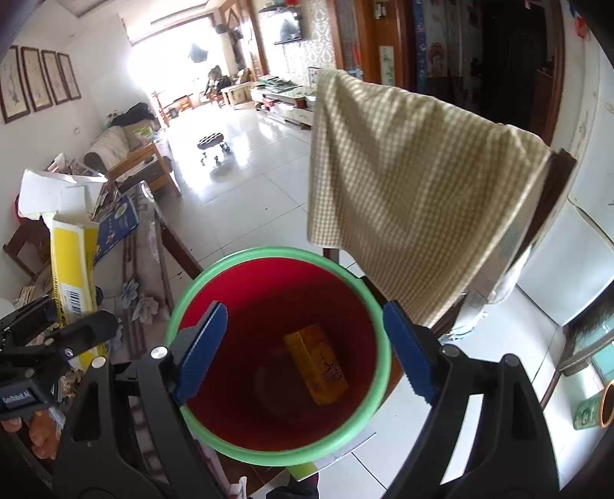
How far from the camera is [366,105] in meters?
0.306

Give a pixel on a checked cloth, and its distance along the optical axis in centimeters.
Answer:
(403, 184), 33.2 centimeters

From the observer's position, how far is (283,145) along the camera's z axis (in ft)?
7.571

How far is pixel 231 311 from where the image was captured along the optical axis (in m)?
0.318

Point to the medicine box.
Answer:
(73, 268)

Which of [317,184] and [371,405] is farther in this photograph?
[317,184]

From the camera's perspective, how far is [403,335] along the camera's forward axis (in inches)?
3.39

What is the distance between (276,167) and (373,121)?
70.78 inches

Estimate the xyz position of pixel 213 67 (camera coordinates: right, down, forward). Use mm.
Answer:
(-1909, -3602, 3667)

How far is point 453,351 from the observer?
0.222 ft

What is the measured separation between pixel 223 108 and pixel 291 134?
9.004ft

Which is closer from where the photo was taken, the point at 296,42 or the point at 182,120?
the point at 296,42

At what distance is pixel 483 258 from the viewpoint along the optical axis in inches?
9.05

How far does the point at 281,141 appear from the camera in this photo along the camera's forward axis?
2393 millimetres

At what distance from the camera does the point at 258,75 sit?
331.6 centimetres

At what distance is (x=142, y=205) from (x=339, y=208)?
1.744 feet

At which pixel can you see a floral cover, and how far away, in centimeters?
(141, 268), 38.2 centimeters

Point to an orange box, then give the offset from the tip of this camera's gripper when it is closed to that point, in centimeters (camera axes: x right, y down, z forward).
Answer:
[317,362], offset (1.6, 14.0, 18.0)

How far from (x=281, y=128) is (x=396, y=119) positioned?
2.698m

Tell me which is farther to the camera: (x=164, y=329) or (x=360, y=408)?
(x=164, y=329)

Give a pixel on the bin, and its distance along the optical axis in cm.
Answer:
(276, 253), 29.3 cm

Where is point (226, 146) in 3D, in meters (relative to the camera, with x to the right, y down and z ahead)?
(-0.880, -1.065, 2.406)
